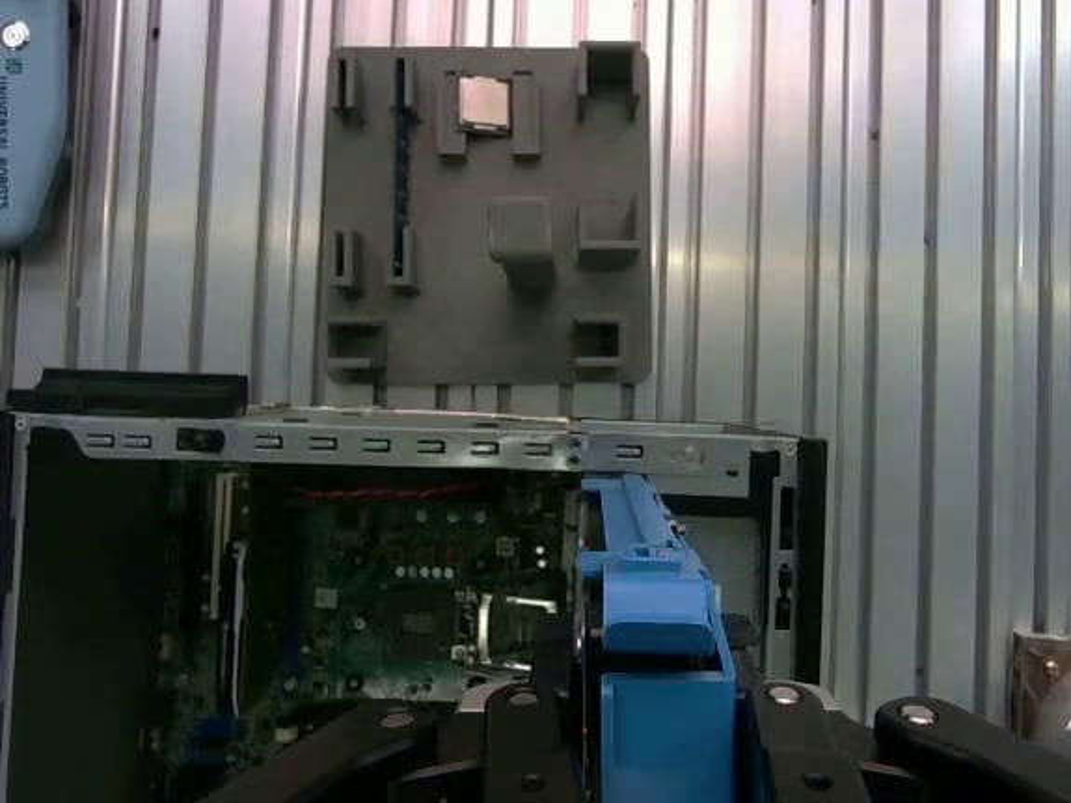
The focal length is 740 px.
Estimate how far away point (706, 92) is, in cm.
49.2
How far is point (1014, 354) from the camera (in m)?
0.491
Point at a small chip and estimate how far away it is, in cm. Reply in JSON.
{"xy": [487, 101], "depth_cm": 46.7}
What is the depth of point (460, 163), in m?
0.473
